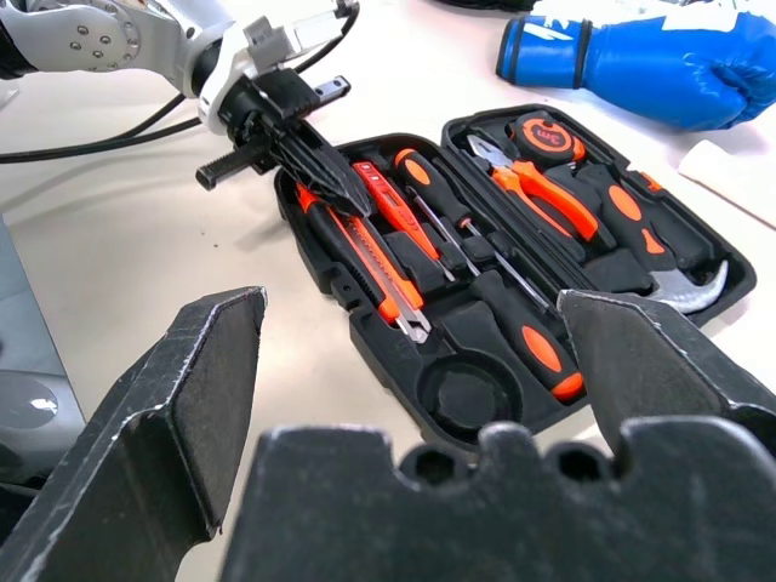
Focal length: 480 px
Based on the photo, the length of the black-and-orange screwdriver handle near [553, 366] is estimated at 92 mm.
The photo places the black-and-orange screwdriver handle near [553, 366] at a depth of 271 mm.
